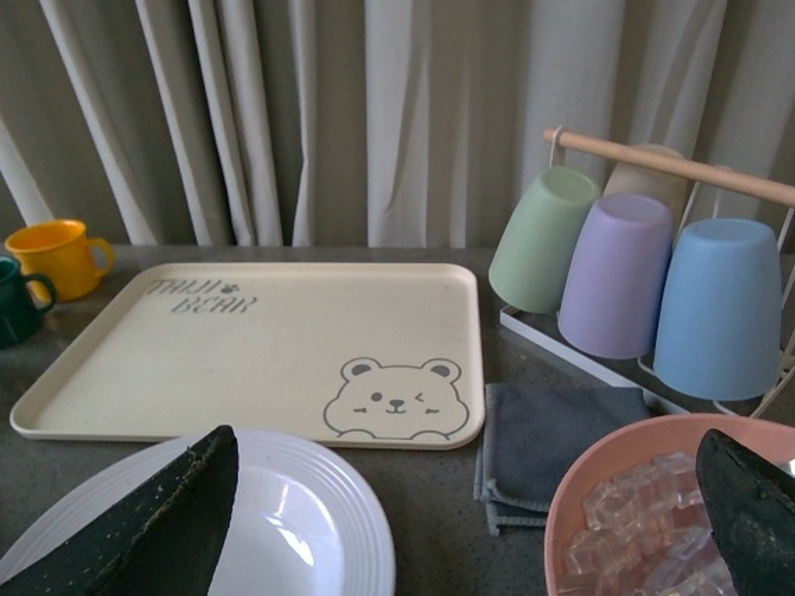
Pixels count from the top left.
Q: side-to-side offset of the plate @ (x=302, y=578) from fingertips
a: 7.8 centimetres left b: 7.8 centimetres right
A: a
Q: How much further along its pointing direction must the tool tip go to reach the level of the plate @ (x=302, y=578)?
a: 2.8 centimetres b: 12.7 centimetres c: 5.9 centimetres
A: b
